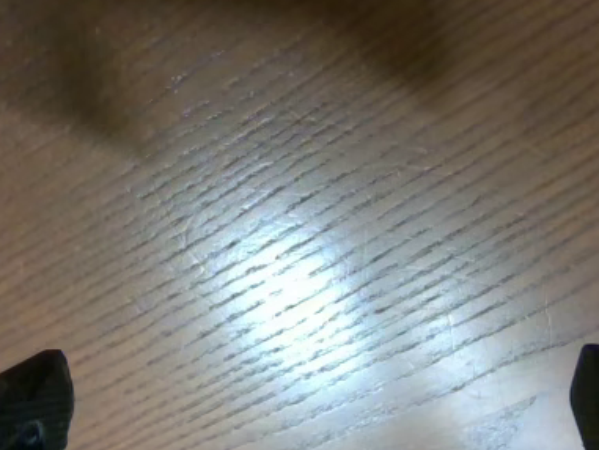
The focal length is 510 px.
In terms of distance from the camera, does point (233, 41) exceed point (518, 368)?
Nope
Find the depth of point (310, 145). Answer in millimetres.
131 millimetres
Could you estimate how far point (47, 173) is from the camera (millimetres)?
136 millimetres
what is distance of point (346, 44) to the camera
Answer in millimetres.
120 millimetres
How far away from the viewer does point (52, 266) sit (millimetres)?
148 millimetres
Now find how far point (518, 368) is from point (346, 44). Answer in millimetres.
114 millimetres
Point (574, 148) — depth (millimetres)?
130 millimetres
Length of the straight line joining point (310, 145) and point (233, 41) (millimetres)?
32 millimetres
